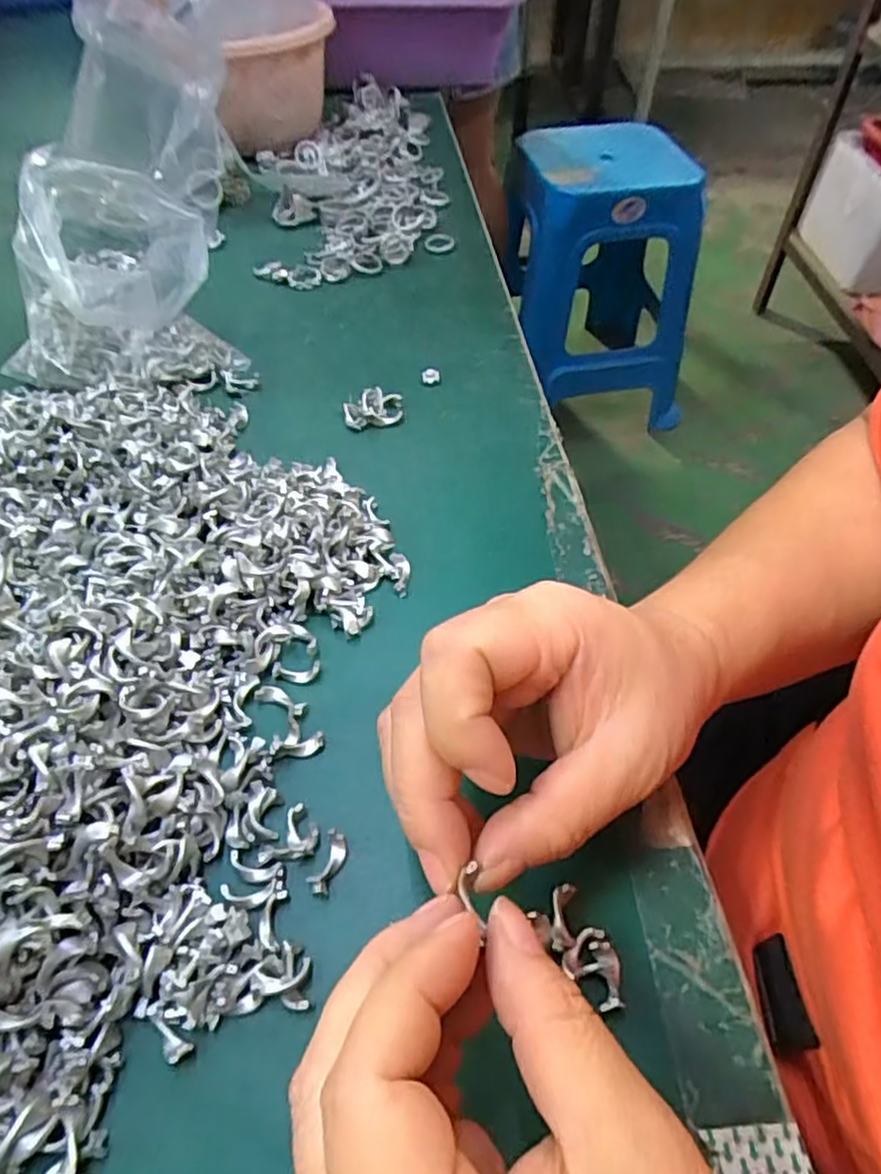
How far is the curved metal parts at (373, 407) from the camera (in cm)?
37.8
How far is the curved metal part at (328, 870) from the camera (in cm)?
23.2
